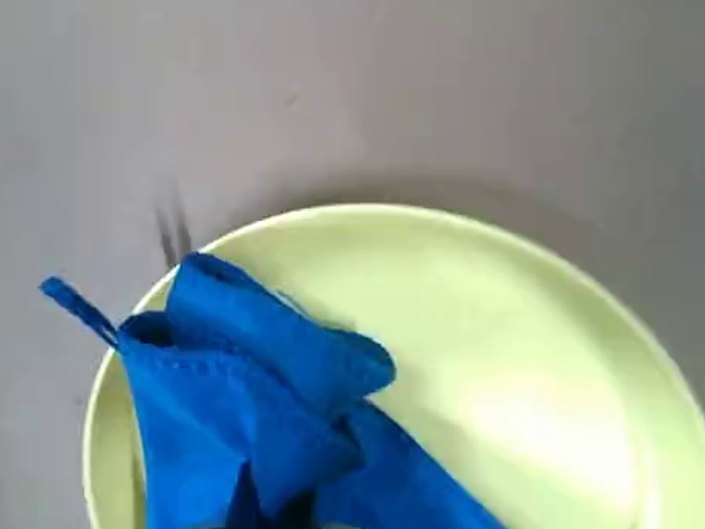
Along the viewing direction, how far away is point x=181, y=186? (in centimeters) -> About 18.3 centimeters.
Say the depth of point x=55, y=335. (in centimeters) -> Depth: 20.1 centimeters.
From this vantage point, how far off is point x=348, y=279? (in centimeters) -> I'd estimate 17.4 centimeters.
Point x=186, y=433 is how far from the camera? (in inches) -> That's 5.5 inches.
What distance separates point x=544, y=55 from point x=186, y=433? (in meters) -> Roughly 0.132 meters in a straight line.
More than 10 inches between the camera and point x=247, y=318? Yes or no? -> no
